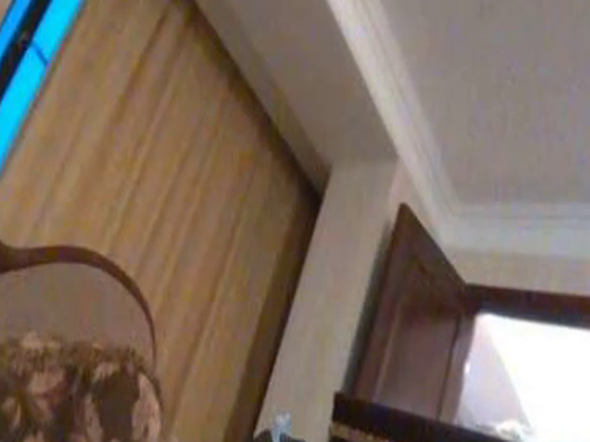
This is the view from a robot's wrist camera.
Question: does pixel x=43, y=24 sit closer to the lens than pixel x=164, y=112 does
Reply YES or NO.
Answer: YES

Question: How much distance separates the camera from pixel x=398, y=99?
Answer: 3.05 meters

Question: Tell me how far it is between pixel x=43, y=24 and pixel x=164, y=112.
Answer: 0.67 meters

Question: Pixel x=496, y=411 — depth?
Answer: 3.03 meters

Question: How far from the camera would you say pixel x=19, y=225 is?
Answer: 2.13 meters

